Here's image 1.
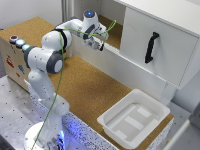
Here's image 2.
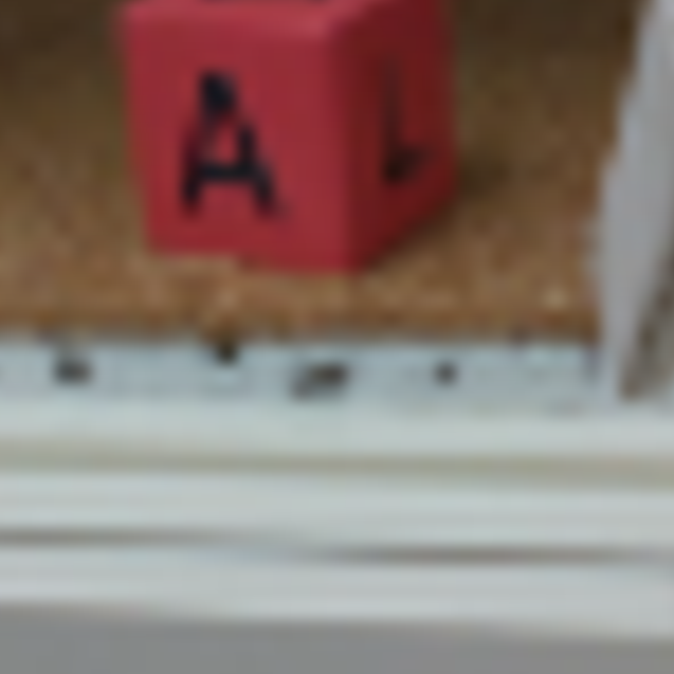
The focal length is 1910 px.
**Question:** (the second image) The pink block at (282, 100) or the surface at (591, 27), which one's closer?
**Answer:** The pink block at (282, 100)

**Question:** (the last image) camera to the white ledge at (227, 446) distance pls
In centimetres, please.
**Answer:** 24.5 cm

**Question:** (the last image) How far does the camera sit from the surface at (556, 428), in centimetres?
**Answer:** 24.3 cm

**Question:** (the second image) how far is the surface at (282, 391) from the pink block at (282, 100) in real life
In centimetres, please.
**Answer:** 3.9 cm

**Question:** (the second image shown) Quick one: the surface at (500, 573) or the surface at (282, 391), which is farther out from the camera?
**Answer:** The surface at (282, 391)

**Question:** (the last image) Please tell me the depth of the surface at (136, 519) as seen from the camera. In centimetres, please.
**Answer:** 23.1 cm

